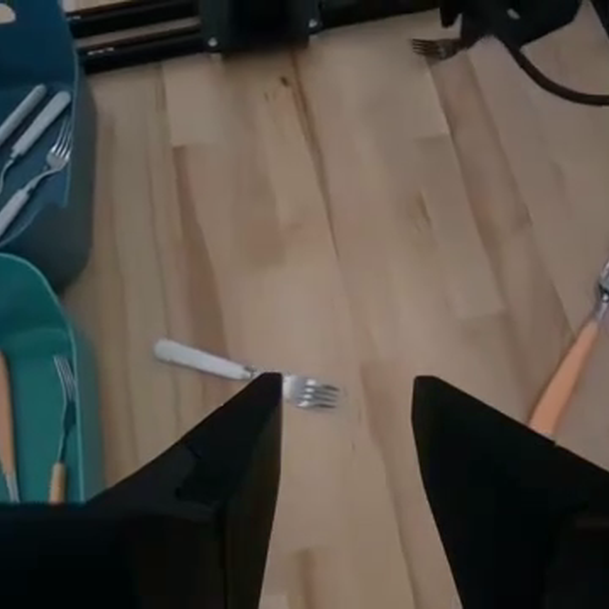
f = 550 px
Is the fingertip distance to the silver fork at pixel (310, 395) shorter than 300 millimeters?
no
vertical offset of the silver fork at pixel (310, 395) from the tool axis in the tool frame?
171 millimeters down
